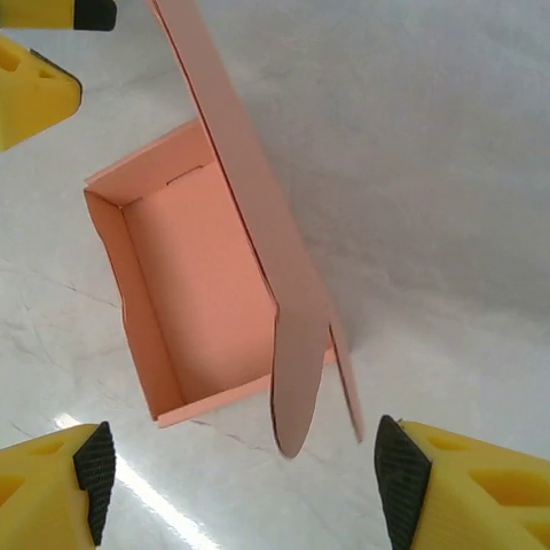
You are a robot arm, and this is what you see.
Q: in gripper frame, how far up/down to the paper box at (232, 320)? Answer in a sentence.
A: For the arm to point straight at the paper box at (232, 320), its up/down shift in gripper coordinates is 69 mm down.
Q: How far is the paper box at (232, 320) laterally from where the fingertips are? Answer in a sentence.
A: The off-center distance of the paper box at (232, 320) from the gripper centerline is 6 mm to the left.
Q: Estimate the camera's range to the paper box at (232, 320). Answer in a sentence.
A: The paper box at (232, 320) sits 268 mm from the camera.
